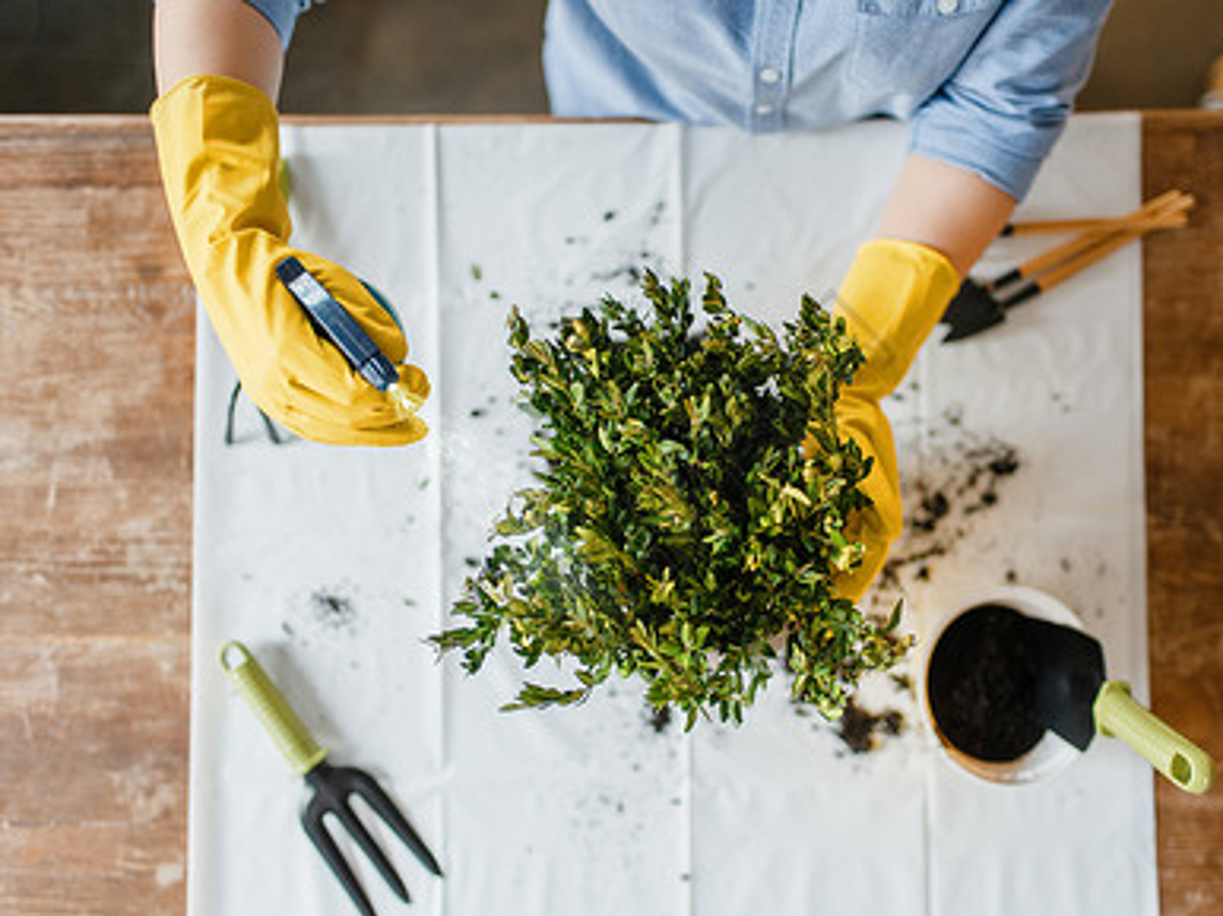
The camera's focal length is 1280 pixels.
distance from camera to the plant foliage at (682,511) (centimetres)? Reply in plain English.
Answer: Measured from the camera, the plant foliage at (682,511) is 70.4 centimetres away.
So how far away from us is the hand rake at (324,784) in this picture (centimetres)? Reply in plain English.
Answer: The depth of the hand rake at (324,784) is 98.1 centimetres.
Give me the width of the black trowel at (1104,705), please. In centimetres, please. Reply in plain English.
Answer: A grasp on the black trowel at (1104,705) requires a jaw opening of about 5.6 centimetres.
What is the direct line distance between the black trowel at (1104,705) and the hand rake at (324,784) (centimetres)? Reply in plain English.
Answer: The real-world distance between the black trowel at (1104,705) and the hand rake at (324,784) is approximately 58.2 centimetres.
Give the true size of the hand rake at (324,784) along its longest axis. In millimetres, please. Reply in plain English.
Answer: The estimate for the length of the hand rake at (324,784) is 240 millimetres.
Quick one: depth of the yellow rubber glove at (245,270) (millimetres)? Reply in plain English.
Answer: From where the picture was taken, the yellow rubber glove at (245,270) is about 858 millimetres away.
